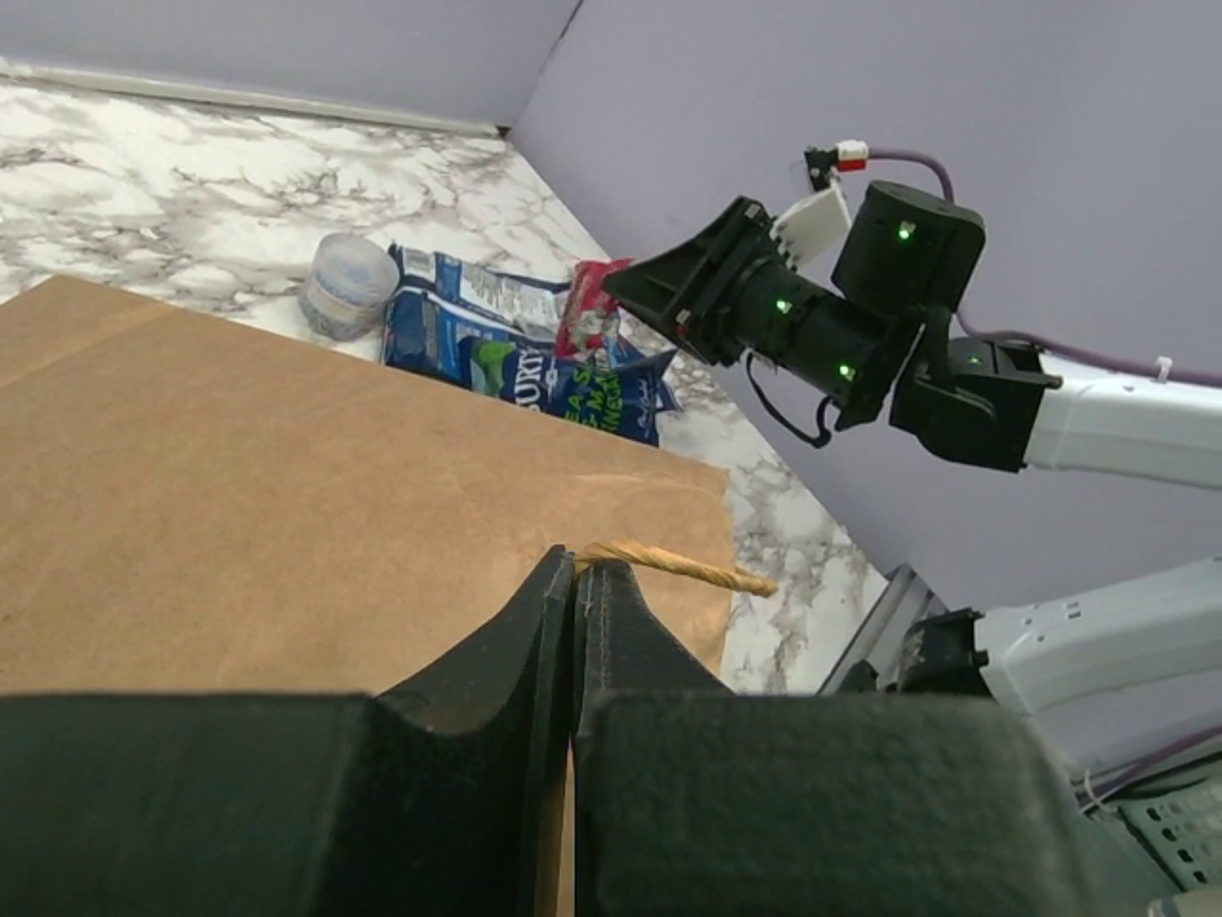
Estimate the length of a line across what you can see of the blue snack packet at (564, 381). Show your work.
Physical span ≈ 15.3 cm
Opposite edges: (464, 364), (657, 398)
Span in the image = √((657 − 464)² + (398 − 364)²) = 196 px
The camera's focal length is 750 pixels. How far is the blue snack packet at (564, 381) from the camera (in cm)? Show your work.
Depth = focal length × physical span ÷ span in the image = 750 × 15.3 ÷ 196 = 58.5 cm
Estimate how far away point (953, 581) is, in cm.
83.0
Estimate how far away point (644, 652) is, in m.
0.089
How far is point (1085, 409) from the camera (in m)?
0.409
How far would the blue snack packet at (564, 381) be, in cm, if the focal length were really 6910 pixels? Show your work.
Depth = focal length × physical span ÷ span in the image = 6910 × 15.3 ÷ 196 = 539.4 cm
